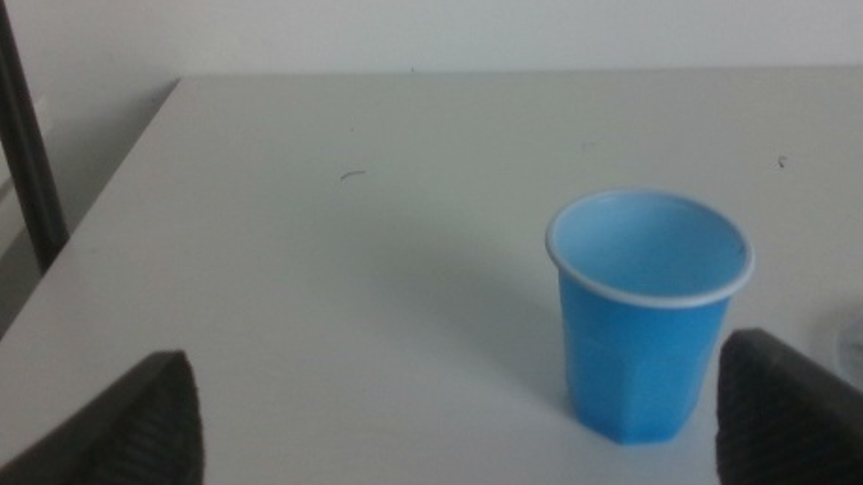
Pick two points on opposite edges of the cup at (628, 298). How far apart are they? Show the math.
Actual size ≈ 9.7 cm
Endpoints: (578, 417), (673, 194)
Size in pixels = sqrt((673 - 578)^2 + (417 - 194)^2) = 242 px
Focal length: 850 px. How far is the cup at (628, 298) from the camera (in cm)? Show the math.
Distance = focal length * actual size / size in pixels = 850 * 9.7 / 242 = 34.1 cm
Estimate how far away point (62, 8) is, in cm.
64.3
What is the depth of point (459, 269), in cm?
44.0
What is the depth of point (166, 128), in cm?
59.9
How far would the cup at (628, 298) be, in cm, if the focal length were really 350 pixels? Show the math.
Distance = focal length * actual size / size in pixels = 350 * 9.7 / 242 = 14.0 cm
